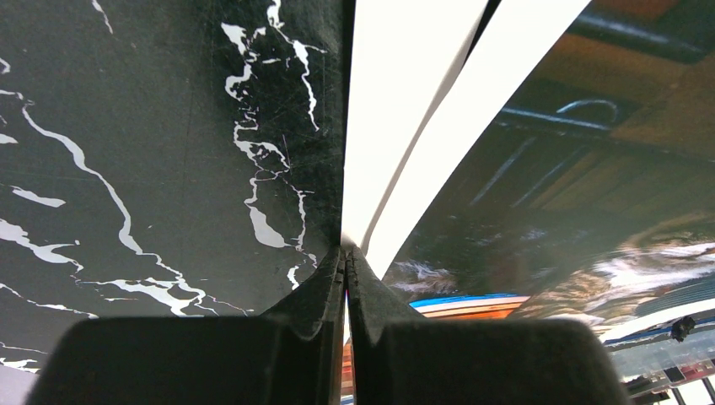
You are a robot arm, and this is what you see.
How much distance separates the camera from the point at (188, 313)? Roughly is fine. 168 mm.
How much distance separates the camera from the point at (314, 320)? Roughly is fine. 74 mm.
How much distance separates the camera from the point at (687, 302)? Roughly is fine. 313 mm.
How much distance separates the camera from the point at (141, 312)? Roughly is fine. 159 mm.
